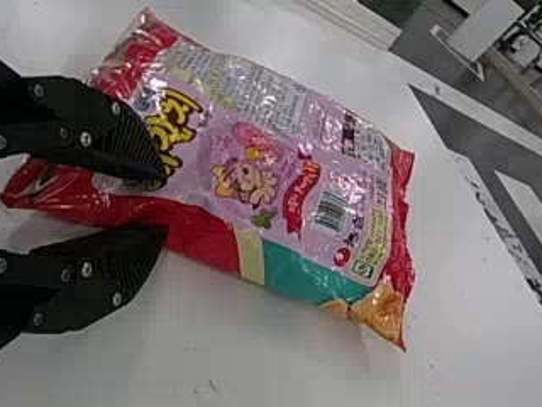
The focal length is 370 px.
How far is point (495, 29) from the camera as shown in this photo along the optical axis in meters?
5.282

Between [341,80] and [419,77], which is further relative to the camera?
[419,77]

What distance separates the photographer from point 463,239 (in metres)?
0.392

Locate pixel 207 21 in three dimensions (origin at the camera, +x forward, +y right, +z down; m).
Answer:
(0.412, -0.071, -0.205)

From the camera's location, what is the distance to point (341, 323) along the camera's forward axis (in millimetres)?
243

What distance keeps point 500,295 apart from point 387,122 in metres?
0.246

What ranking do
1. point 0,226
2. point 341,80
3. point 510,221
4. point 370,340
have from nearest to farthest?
point 0,226 → point 370,340 → point 341,80 → point 510,221

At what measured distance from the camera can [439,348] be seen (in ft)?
0.898

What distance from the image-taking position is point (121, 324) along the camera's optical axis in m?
0.177

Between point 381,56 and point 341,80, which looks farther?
point 381,56

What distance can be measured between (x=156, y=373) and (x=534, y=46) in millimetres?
9484

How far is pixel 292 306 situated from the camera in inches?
9.12

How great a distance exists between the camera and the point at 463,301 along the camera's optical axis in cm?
32.5

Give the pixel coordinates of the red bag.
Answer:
[251,170]

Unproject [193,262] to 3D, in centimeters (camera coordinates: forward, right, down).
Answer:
(21.6, -4.5, 3.4)

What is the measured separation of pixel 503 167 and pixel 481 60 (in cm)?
454.6

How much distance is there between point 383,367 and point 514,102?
6.550 meters

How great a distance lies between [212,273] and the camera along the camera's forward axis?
21.8 cm
